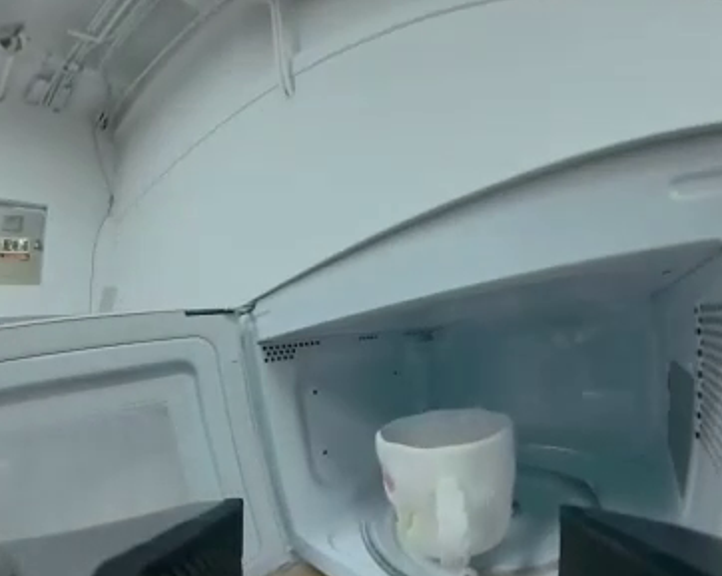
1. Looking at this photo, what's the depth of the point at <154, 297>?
1445mm
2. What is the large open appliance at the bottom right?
a white microwave
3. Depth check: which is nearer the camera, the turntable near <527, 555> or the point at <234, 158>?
The turntable near <527, 555>
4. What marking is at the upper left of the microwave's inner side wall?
small dark dots or holes
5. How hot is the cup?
can't tell from the photo
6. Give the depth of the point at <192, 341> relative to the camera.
219mm
